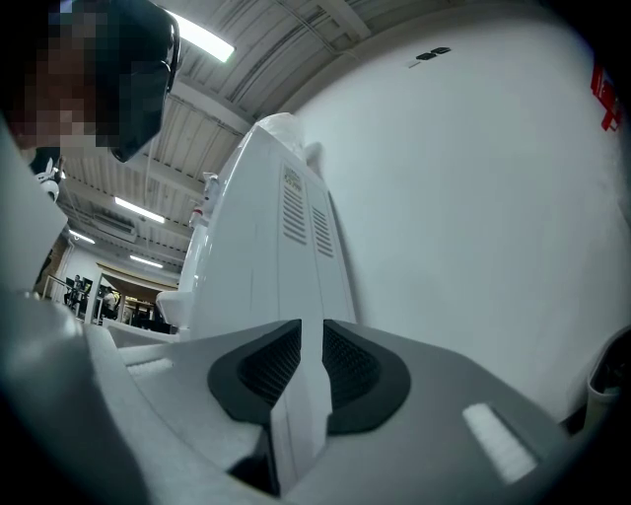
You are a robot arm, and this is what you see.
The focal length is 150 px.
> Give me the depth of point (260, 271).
15.1 cm.
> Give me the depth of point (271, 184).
22.7 cm.
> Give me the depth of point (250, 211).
17.2 cm.
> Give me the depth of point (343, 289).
27.0 cm.
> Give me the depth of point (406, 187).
27.5 cm.
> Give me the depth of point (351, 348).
7.3 cm.
